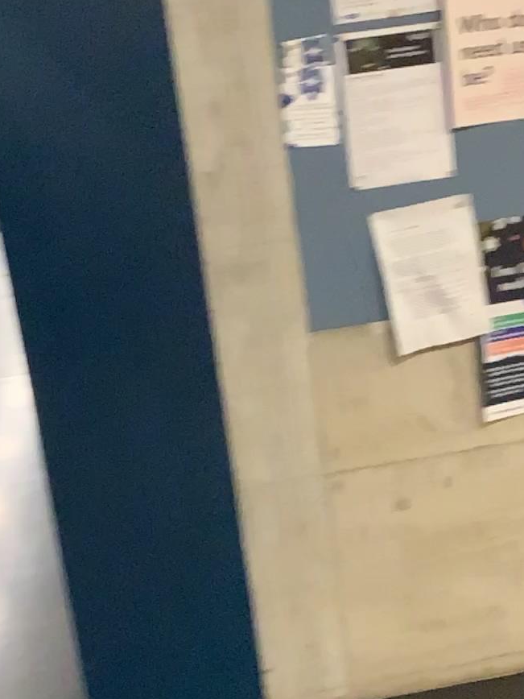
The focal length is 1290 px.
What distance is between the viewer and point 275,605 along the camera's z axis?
273 centimetres

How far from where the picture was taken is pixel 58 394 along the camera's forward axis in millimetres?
1111

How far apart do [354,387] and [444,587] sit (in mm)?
506

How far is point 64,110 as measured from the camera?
1.05m

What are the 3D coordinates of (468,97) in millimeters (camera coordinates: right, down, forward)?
(408, -494, 2527)

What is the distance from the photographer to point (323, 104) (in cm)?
251

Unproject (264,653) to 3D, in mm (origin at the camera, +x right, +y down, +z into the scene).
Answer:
(4, 666, 2800)

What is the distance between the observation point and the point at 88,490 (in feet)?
3.71

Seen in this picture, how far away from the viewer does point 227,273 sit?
253cm

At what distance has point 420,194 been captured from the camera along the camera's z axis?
8.40ft

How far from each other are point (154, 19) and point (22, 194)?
0.58 ft

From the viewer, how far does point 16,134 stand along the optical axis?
1.05 meters

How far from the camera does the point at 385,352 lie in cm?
263

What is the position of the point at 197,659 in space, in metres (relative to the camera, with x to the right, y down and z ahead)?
(-0.06, 0.28, 1.18)
